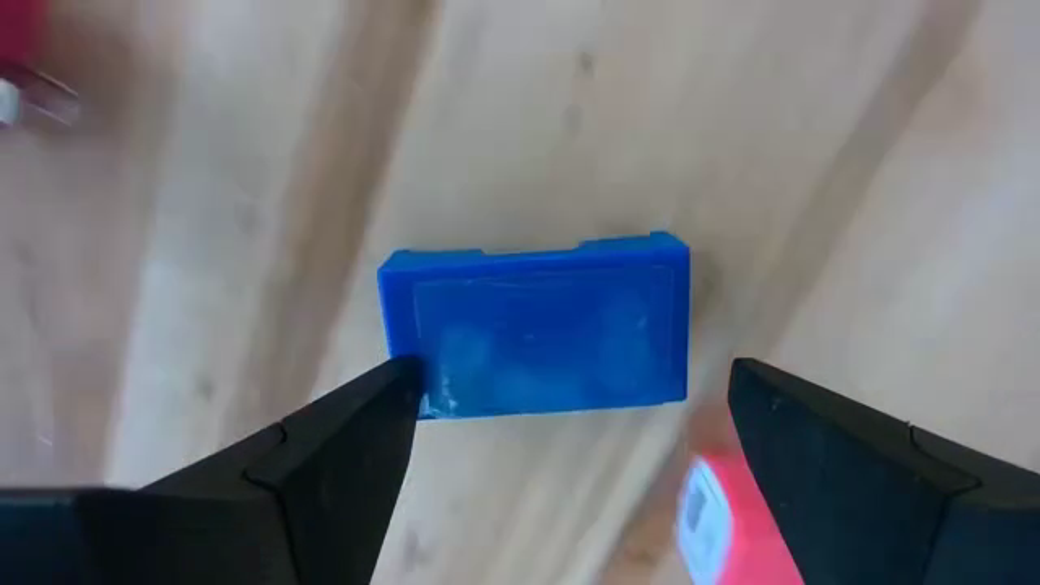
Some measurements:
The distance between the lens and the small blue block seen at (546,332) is 0.11 meters.
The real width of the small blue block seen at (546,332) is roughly 0.03 meters.
